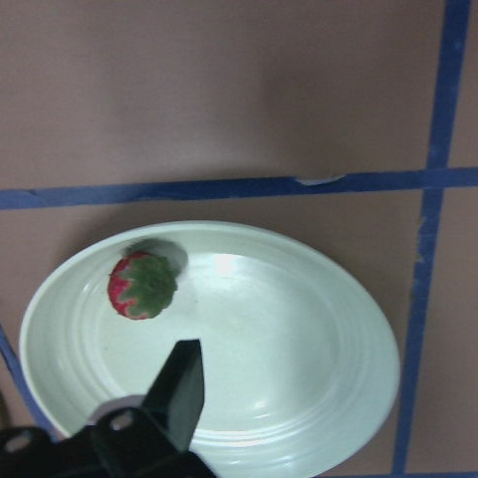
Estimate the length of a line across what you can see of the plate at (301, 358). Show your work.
Actual size ≈ 18.8 cm
Opposite edges: (34, 296), (394, 395)
Size in the image = √((394 − 34)² + (395 − 296)²) = 373 px
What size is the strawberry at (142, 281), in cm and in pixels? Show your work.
Actual size ≈ 3.1 cm
Opposite edges: (131, 319), (151, 254)
Size in the image = √((151 − 131)² + (319 − 254)²) = 68 px
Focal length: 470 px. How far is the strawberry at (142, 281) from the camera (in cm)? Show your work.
Distance from the camera = focal length × actual size / size in the image = 470 × 3.1 / 68 = 21.4 cm
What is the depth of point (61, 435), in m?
0.304
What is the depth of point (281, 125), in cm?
19.9
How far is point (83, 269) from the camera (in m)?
0.218
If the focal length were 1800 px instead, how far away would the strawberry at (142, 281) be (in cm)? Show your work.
Distance from the camera = focal length × actual size / size in the image = 1800 × 3.1 / 68 = 82.1 cm
